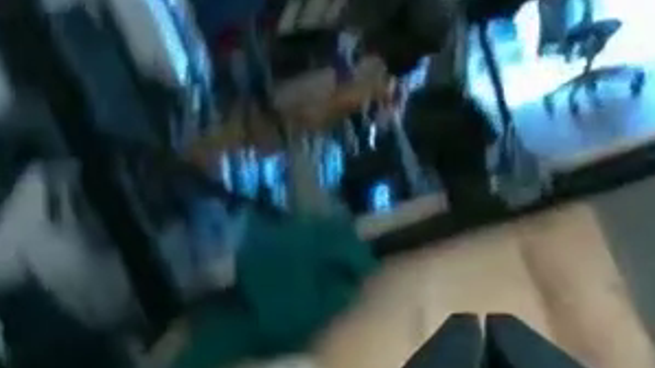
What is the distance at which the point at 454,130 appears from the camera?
0.729m

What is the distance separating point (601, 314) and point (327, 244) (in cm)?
30.6

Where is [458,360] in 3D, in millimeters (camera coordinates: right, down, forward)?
(16, 21, 83)

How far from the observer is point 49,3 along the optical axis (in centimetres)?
76.1

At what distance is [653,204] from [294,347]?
36.6 centimetres

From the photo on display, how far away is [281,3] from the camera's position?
0.553 metres

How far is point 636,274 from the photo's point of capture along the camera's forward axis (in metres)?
0.528

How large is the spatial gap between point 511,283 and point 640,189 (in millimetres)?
201

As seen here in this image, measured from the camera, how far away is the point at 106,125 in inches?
30.94

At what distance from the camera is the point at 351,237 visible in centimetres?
75.1

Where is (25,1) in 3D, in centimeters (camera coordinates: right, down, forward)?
(-29.0, -17.7, 75.5)

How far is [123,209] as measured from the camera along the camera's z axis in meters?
0.808

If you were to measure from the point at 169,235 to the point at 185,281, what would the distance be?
0.186ft

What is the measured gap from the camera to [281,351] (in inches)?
25.91

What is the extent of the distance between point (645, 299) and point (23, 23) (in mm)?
640

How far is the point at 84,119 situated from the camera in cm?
78.4

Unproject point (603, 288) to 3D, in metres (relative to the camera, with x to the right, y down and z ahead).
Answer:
(0.217, 0.081, 0.530)

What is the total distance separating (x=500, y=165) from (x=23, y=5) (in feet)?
1.757
